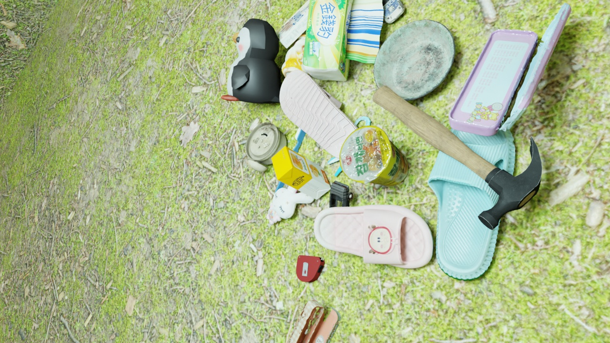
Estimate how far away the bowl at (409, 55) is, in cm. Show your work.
Edges: (375, 59), (453, 59)
Actual size ≈ 14.5 cm
Size in pixels = 453 − 375 = 78 px
Focal length ≈ 440 px
Depth = focal length × actual size / size in pixels = 440 × 14.5 / 78 = 81.8 cm
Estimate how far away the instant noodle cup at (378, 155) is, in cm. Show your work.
Edges: (339, 159), (407, 160)
Actual size ≈ 12.0 cm
Size in pixels = √((407 − 339)² + (160 − 159)²) = 68 px
Depth = focal length × actual size / size in pixels = 440 × 12.0 / 68 = 77.6 cm
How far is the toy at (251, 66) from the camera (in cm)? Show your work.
Edges: (253, 18), (253, 103)
Actual size ≈ 19.2 cm
Size in pixels = 103 − 18 = 85 px
Depth = focal length × actual size / size in pixels = 440 × 19.2 / 85 = 99.4 cm
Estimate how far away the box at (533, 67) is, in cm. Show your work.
Edges: (566, 3), (502, 130)
Actual size ≈ 21.1 cm
Size in pixels = √((566 − 502)² + (130 − 3)²) = 142 px
Depth = focal length × actual size / size in pixels = 440 × 21.1 / 142 = 65.4 cm
